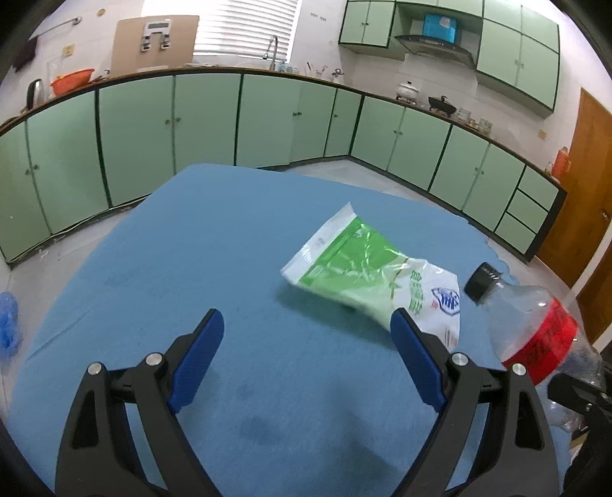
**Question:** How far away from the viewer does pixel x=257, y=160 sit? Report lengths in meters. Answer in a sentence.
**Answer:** The picture puts pixel x=257, y=160 at a depth of 1.60 metres.

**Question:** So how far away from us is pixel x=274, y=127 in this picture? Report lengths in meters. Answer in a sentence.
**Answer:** Pixel x=274, y=127 lies at roughly 1.52 metres from the camera.

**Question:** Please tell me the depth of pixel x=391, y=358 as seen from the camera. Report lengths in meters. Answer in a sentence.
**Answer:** In this image, the depth of pixel x=391, y=358 is roughly 0.16 metres.

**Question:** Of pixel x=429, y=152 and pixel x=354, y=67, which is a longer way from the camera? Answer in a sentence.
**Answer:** Between pixel x=429, y=152 and pixel x=354, y=67, the greater distance from the camera belongs to pixel x=354, y=67.

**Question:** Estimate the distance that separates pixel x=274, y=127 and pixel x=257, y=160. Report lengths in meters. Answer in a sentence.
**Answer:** Measured in 3D, the distance from pixel x=274, y=127 to pixel x=257, y=160 is 0.28 metres.

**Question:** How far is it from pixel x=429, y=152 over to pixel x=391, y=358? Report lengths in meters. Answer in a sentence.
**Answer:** The real-world distance between pixel x=429, y=152 and pixel x=391, y=358 is approximately 2.15 metres.

